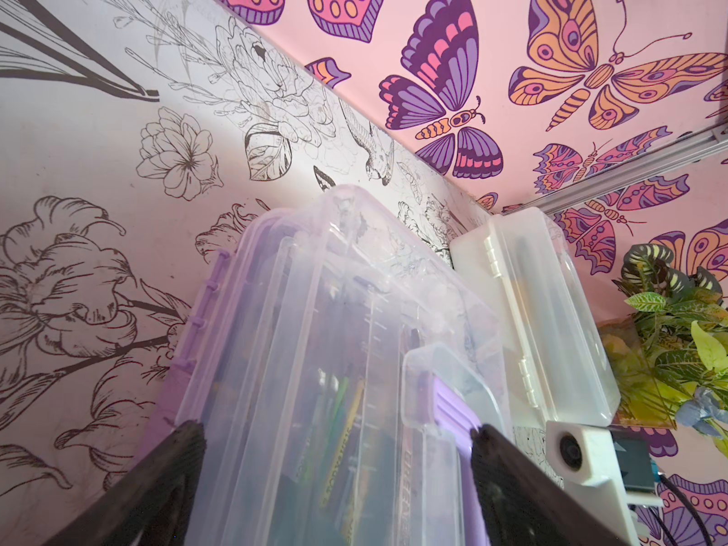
Query: Please give distance of point (533, 184) from point (209, 300). Use mm.
Result: ~674mm
Query: Please tell me the depth of point (558, 332) as seen from the camera. Use mm.
Result: ~398mm
Query: Where along the depth axis is point (209, 300), counting from the camera (mm)?
Result: ~183mm
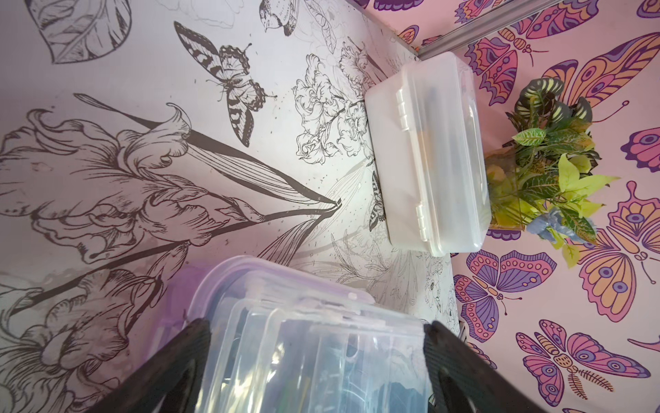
Query: Please give distance of point (128, 83) from point (178, 21). Use mm.
Result: ~65mm
Query: Please tell me the depth of point (157, 129) as seen from the camera. Use mm.
Result: ~162mm
Query: Where along the depth axis is point (223, 255), counting from the camera (mm)?
Result: ~188mm
